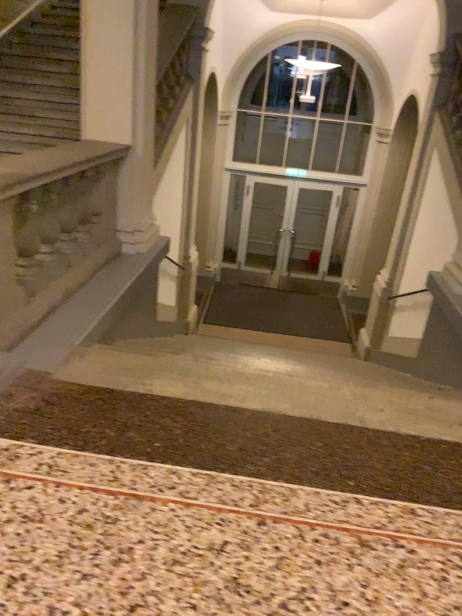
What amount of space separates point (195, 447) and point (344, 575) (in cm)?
76

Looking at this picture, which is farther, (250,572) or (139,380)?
(139,380)

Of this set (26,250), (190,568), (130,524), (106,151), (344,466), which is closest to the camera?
(190,568)

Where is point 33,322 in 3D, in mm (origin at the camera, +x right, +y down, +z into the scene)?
(-1103, 119, 2881)

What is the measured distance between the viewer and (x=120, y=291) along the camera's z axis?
3.58 meters

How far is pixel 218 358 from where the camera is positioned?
10.1ft

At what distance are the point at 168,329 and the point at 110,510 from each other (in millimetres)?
2902

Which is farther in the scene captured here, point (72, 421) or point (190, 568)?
point (72, 421)

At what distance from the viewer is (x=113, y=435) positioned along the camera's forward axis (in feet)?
7.03

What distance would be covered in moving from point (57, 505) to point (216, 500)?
1.83 ft

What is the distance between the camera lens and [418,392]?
9.27ft

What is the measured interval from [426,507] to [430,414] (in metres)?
0.68

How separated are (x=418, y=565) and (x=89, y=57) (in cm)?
391

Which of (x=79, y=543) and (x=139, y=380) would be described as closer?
(x=79, y=543)

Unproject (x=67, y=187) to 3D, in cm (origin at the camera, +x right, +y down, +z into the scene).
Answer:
(-111, -77, 349)

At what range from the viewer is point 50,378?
247cm

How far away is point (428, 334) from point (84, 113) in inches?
137

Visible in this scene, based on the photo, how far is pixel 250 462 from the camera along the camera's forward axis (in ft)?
6.81

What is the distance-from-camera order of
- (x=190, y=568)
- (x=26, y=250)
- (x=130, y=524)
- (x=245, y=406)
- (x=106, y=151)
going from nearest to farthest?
(x=190, y=568) < (x=130, y=524) < (x=245, y=406) < (x=26, y=250) < (x=106, y=151)

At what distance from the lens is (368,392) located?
105 inches

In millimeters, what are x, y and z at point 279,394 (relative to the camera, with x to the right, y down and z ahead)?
(245, 466, 2562)

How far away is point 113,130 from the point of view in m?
4.05

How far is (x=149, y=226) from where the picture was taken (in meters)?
4.71
